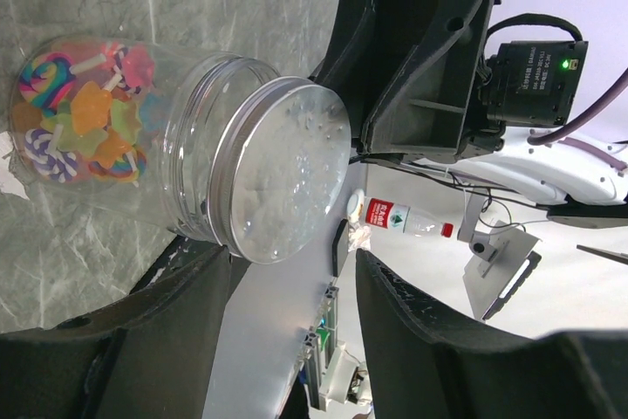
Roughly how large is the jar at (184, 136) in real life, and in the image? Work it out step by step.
Real span ≈ 14.9 cm
Edges: (19, 77), (339, 191)
Span in the image = √((339 - 19)² + (191 - 77)²) = 340 px
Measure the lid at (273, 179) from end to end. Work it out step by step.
Real span ≈ 7.3 cm
Edges: (240, 255), (315, 84)
Span in the image = √((315 - 240)² + (255 - 84)²) = 187 px
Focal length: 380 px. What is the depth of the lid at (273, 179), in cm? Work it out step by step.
Distance = focal length · real span / span in the image = 380 · 7.3 / 187 = 14.8 cm
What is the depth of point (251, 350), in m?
0.501
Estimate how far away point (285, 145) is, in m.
0.145
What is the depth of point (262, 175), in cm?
13.8
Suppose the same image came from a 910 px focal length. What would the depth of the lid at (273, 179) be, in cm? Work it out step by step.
Distance = focal length · real span / span in the image = 910 · 7.3 / 187 = 35.5 cm
